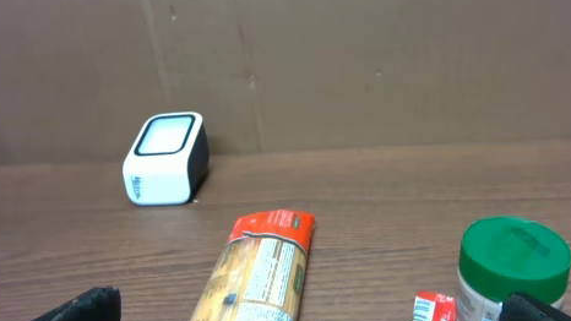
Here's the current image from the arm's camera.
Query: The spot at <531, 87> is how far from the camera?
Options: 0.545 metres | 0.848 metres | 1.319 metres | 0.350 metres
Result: 0.545 metres
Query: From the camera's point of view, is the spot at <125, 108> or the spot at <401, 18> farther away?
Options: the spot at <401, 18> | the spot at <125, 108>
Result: the spot at <125, 108>
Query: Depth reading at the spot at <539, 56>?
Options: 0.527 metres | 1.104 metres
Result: 0.527 metres
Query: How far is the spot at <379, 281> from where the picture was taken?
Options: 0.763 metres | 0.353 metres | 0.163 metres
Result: 0.353 metres
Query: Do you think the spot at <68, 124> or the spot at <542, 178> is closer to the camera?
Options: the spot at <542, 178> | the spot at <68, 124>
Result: the spot at <542, 178>
